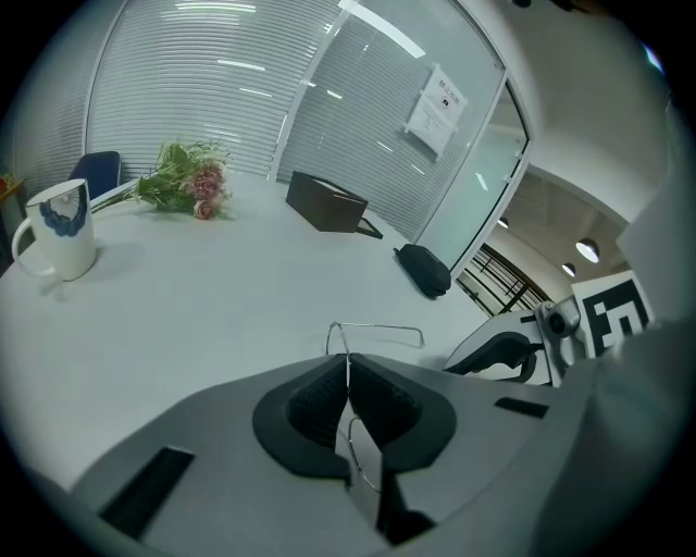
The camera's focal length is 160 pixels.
> For my depth test, please say which of the point at (411, 160) and the point at (286, 282) is the farther object.
The point at (411, 160)
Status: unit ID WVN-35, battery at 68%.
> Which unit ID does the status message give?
The unit ID is WVN-35.
> Looking at this photo, what's the depth of the point at (457, 358)? [mm] No need to be exact. Spell it out.
One hundred thirty millimetres
> Estimate the distance between the camera and the brown box seen at (324, 203). [mm] No need to be exact. Spell it out.
Three hundred forty-four millimetres
> distance camera the point at (297, 165)
[mm] No need to be exact. Spell it out.
Six hundred sixty-six millimetres
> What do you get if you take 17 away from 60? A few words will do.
It's 43.
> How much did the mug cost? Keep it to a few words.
Can't tell from the photo.
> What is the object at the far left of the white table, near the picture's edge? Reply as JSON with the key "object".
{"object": "mug"}
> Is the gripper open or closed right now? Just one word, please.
Closed
